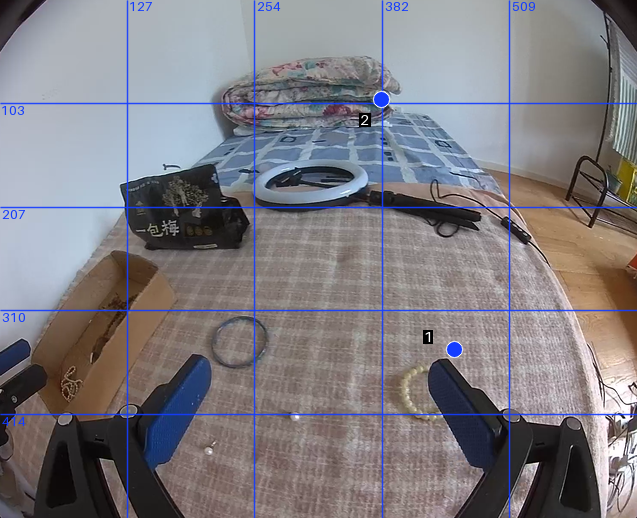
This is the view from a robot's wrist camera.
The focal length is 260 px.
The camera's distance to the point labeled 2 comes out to 36.0 in.
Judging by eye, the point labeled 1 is 9.8 in from the camera.
